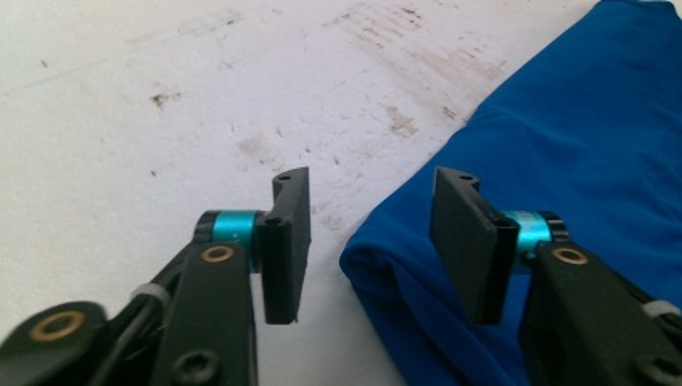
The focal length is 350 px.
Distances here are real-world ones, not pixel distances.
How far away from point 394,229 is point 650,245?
4.65 inches

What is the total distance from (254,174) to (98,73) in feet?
0.318

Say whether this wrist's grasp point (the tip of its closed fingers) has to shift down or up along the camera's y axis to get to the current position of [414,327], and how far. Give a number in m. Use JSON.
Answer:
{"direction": "down", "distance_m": 0.037}

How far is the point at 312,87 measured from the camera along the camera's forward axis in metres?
0.185

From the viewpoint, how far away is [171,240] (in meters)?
0.125

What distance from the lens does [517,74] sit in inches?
8.12

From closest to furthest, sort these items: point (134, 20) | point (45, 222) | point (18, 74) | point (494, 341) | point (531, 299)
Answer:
point (531, 299) < point (494, 341) < point (45, 222) < point (18, 74) < point (134, 20)

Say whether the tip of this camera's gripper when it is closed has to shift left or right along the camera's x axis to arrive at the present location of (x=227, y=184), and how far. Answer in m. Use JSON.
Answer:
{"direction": "left", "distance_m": 0.056}

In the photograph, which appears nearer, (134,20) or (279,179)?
(279,179)

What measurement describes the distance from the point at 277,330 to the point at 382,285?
3.8cm

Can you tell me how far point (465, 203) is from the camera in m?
0.086

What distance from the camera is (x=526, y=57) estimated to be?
23.9cm

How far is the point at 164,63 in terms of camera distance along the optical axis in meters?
0.178

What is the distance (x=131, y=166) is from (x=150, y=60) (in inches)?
2.77

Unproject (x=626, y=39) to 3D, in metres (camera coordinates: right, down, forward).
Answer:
(0.186, -0.100, 0.226)

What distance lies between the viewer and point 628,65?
21.4 centimetres

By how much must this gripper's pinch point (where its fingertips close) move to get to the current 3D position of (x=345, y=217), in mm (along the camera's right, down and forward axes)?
(-8, 8, 30)

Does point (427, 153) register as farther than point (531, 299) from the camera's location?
Yes

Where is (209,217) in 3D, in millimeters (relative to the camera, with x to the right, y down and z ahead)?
(-31, 6, 82)

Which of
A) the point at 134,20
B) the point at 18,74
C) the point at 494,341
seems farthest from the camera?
the point at 134,20

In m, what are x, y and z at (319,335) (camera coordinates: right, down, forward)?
(-0.007, 0.047, 0.114)

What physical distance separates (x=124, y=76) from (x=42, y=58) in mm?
39

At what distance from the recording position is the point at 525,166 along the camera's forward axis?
16.1cm

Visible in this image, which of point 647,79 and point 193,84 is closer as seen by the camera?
point 193,84

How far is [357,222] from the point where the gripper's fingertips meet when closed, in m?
0.032

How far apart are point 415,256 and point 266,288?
4.9 centimetres

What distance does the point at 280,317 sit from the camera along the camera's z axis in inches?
3.14
